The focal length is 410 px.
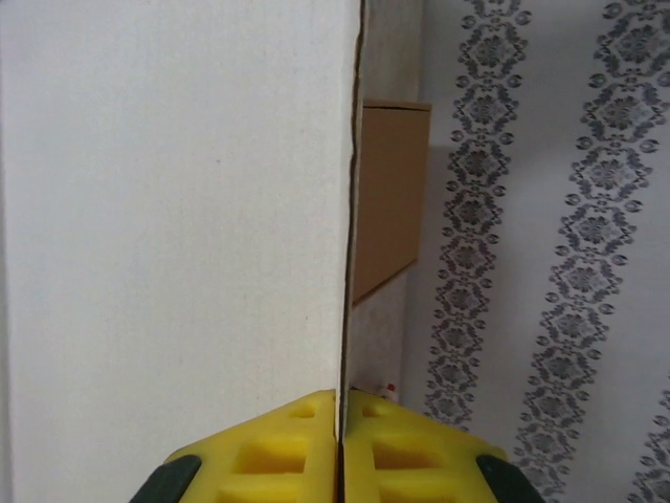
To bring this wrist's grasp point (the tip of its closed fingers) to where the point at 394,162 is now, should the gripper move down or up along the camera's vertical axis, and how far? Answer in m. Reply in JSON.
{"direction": "up", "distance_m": 0.109}

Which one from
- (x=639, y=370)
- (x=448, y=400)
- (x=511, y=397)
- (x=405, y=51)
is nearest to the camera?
(x=405, y=51)

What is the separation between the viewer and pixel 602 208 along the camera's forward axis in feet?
1.42

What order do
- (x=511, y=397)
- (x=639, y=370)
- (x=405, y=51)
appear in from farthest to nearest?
(x=511, y=397)
(x=639, y=370)
(x=405, y=51)

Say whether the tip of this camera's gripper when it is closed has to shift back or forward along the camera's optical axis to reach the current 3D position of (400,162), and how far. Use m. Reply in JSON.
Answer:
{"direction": "forward", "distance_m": 0.242}

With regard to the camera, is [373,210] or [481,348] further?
[481,348]

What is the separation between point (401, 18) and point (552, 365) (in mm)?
438

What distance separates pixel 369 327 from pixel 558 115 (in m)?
0.30

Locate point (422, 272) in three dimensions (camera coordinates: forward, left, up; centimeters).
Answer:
(56.5, -11.9, -2.3)

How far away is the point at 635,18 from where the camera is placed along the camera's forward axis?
0.38m

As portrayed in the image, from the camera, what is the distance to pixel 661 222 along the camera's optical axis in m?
0.41

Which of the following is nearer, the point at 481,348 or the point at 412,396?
the point at 481,348

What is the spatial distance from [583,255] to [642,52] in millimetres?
203

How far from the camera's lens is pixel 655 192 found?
0.41m

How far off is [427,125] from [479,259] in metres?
0.22

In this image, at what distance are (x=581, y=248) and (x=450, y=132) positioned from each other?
198 millimetres

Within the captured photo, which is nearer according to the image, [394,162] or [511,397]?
[394,162]

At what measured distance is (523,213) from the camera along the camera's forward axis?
1.561 feet

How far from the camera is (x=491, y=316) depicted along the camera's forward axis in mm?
534

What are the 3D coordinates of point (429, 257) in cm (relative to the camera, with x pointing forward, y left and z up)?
(55.2, -12.6, -0.2)

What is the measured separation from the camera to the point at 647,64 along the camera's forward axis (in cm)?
38.0

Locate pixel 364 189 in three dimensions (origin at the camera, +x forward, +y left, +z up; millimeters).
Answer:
(294, -21, 47)

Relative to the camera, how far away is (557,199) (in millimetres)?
453

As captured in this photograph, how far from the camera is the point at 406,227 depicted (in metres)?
0.37

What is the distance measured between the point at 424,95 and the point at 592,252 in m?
0.26

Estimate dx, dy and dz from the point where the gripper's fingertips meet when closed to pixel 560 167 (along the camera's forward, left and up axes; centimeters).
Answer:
(34.9, -24.3, 13.1)

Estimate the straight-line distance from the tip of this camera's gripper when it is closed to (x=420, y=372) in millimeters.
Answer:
557
